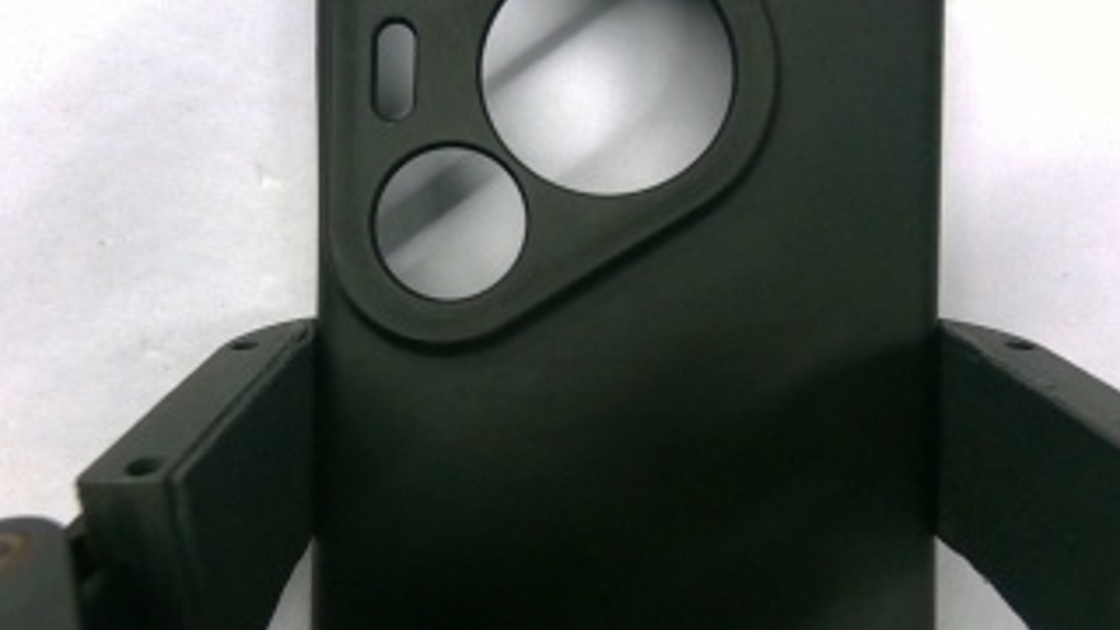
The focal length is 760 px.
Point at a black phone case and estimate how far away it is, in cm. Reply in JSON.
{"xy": [624, 439], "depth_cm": 8.6}
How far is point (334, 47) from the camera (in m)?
0.086
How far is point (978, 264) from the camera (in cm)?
10.8
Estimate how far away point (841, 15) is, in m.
0.085
